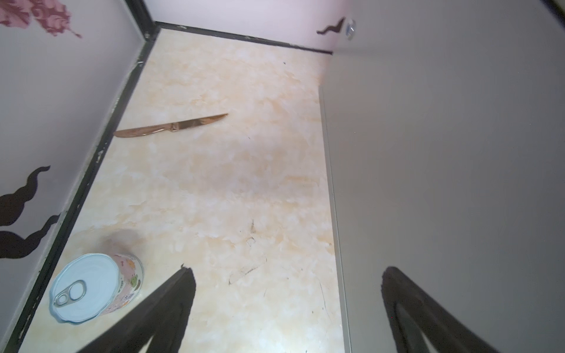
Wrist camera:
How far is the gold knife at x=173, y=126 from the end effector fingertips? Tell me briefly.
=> Around 41.0 cm to the gold knife at x=173, y=126.
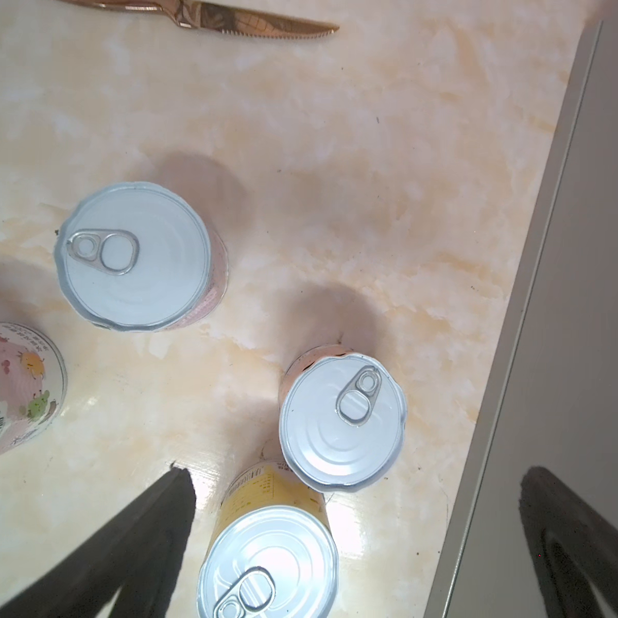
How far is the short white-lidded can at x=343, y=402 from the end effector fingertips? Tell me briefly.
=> Around 10.6 cm to the short white-lidded can at x=343, y=402.
